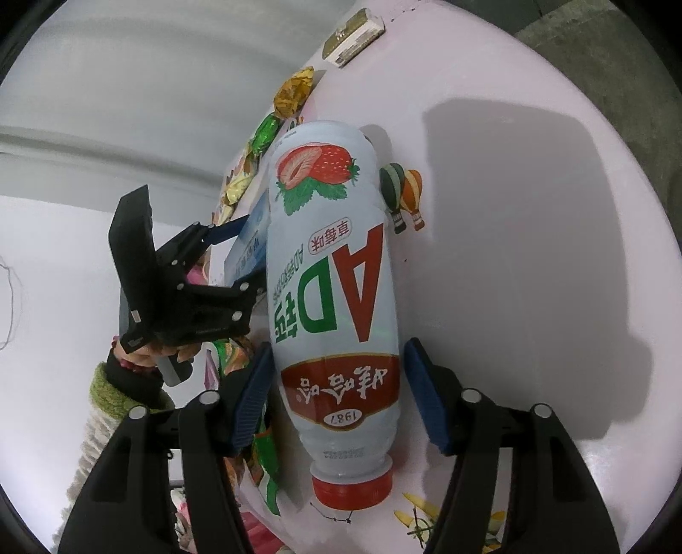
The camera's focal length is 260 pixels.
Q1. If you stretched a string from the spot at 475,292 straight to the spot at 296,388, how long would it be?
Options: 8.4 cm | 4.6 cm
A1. 8.4 cm

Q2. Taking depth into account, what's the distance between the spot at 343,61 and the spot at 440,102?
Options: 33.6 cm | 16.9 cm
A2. 16.9 cm

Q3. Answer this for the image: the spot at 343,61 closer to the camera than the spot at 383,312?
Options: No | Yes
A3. No

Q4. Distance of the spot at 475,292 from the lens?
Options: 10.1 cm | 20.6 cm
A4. 10.1 cm

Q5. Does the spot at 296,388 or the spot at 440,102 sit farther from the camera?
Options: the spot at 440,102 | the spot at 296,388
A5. the spot at 440,102

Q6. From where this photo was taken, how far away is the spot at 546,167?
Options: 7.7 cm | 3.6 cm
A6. 7.7 cm

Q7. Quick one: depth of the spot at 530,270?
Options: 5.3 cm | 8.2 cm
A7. 8.2 cm

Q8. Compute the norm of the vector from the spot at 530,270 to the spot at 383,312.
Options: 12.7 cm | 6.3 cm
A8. 6.3 cm

